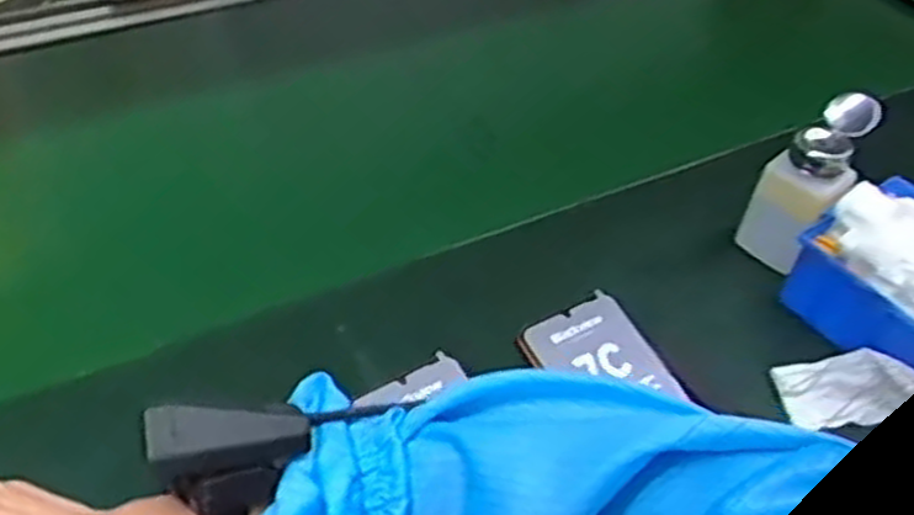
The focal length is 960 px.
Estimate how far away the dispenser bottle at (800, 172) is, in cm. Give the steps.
Endpoints: (870, 94), (749, 254)
Physical size ≈ 14.2 cm
Apparent size = sqrt((870 - 749)^2 + (254 - 94)^2) = 201 px
Distance = focal length * physical size / apparent size = 960 * 14.2 / 201 = 67.8 cm
